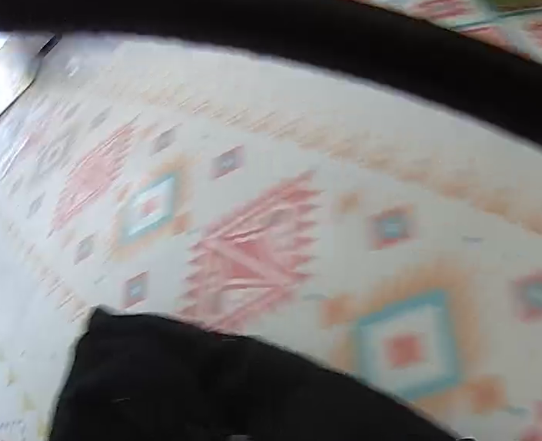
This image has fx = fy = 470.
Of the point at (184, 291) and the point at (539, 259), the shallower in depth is the point at (539, 259).
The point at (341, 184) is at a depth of 23.3 cm.
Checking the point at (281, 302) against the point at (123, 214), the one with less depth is the point at (281, 302).
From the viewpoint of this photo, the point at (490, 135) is 21.1 cm away.
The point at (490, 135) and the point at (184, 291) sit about 17.3 cm from each other.
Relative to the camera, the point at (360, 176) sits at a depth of 23.1 cm.
